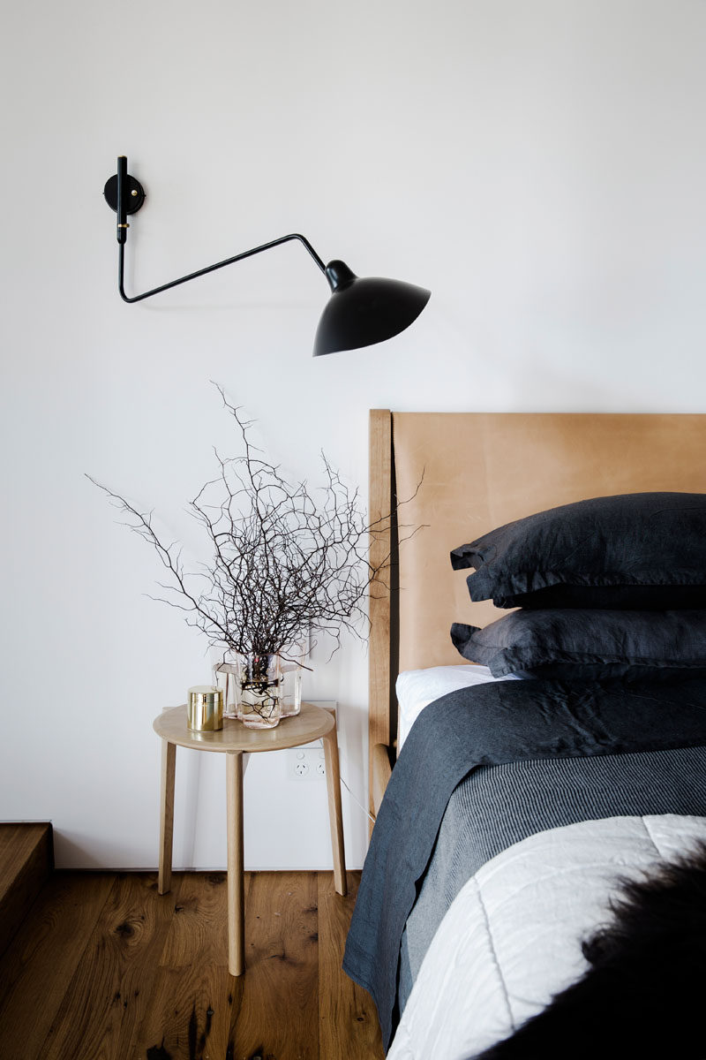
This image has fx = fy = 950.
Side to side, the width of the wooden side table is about 0.4 metres.
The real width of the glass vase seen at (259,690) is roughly 0.1 metres.
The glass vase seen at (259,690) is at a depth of 2.1 metres.
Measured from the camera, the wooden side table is 1.9 metres away.
